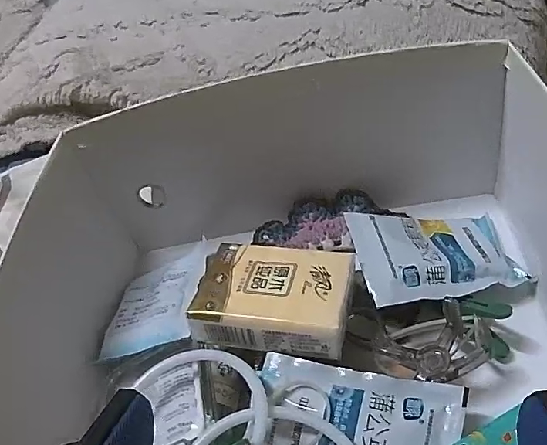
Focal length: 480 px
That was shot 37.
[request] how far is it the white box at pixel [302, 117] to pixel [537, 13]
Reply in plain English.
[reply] Roughly 173 millimetres.
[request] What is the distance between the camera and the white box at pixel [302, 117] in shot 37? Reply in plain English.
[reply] It's roughly 260 millimetres from the lens.
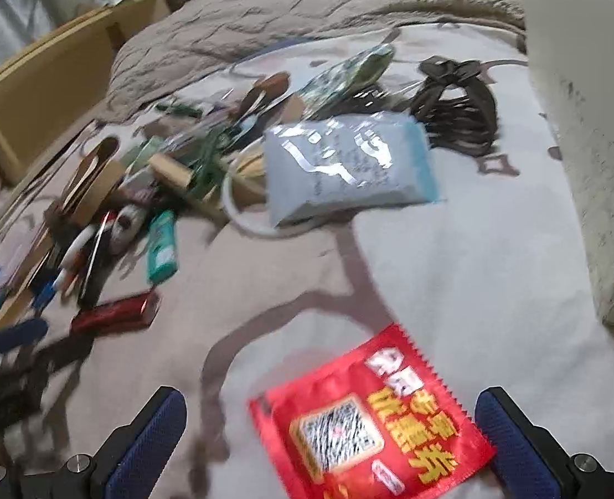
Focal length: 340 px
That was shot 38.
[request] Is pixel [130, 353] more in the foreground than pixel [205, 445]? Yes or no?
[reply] no
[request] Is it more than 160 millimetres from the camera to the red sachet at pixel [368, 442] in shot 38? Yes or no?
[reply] no
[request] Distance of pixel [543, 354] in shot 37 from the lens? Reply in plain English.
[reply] Estimated at 214 millimetres.
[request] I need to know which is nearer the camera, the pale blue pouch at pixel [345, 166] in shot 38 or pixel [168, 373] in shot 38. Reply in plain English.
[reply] Pixel [168, 373] in shot 38, by the look of it.
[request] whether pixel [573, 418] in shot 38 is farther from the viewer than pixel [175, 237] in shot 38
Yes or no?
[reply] no
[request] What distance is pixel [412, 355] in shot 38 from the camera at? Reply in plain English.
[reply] Roughly 116 millimetres.
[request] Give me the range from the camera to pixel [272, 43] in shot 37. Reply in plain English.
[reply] 327 millimetres or so.
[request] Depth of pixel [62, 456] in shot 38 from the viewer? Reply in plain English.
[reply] It's about 122 millimetres away.
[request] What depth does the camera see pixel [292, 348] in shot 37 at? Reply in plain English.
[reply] That's 213 millimetres.
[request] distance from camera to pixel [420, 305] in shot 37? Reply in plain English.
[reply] 227 millimetres, roughly.
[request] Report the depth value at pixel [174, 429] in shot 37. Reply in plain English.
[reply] 208 millimetres from the camera.
